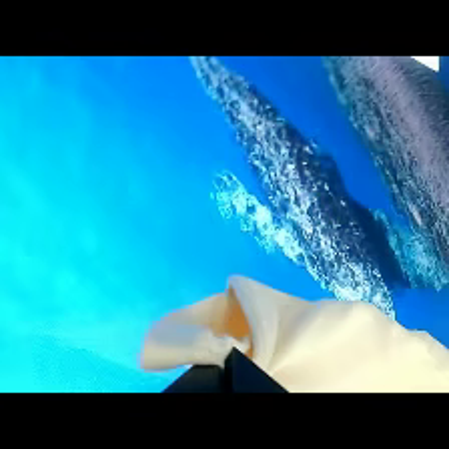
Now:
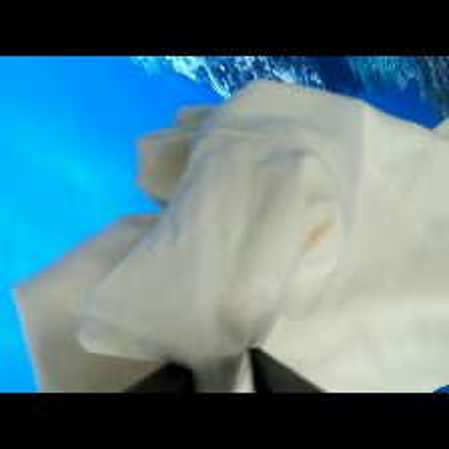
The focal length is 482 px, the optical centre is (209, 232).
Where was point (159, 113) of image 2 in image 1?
[262, 269]
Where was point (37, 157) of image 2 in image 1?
[176, 284]
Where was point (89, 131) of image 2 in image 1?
[214, 273]
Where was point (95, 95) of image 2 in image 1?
[223, 248]
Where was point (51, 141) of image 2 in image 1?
[188, 275]
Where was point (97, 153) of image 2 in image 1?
[215, 290]
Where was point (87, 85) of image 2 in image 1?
[219, 240]
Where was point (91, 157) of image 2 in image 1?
[211, 292]
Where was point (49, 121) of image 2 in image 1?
[190, 260]
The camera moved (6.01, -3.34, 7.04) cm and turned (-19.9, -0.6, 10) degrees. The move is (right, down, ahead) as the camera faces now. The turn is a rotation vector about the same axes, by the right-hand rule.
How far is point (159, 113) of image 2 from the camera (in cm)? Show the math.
Match in image 1: (262, 269)
Lens distortion: small
Corrected for the turn = (262, 269) rotated by (19.9, 0.6, -10) degrees = (260, 88)
Disparity in x = 260 - 159 = 101 px
Pixels from centre = 260 - 209 = 51 px
Depth = (focal length * move right - pixels from centre * move ahead) / disparity = (482 * 6.01 - 51 * 7.04) / 101 = (2896.82 - 359.04) / 101 = 2537.78 / 101 = 25.1 cm
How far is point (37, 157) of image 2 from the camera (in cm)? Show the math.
Match in image 1: (176, 284)
Lens distortion: small
Corrected for the turn = (176, 284) rotated by (19.9, 0.6, -10) degrees = (175, 120)
Disparity in x = 175 - 37 = 138 px
Pixels from centre = 175 - 209 = -34 px
Depth = (focal length * move right - pixels from centre * move ahead) / disparity = (482 * 6.01 - (-34) * 7.04) / 138 = (2896.82 - (-239.36)) / 138 = 3136.18 / 138 = 22.7 cm
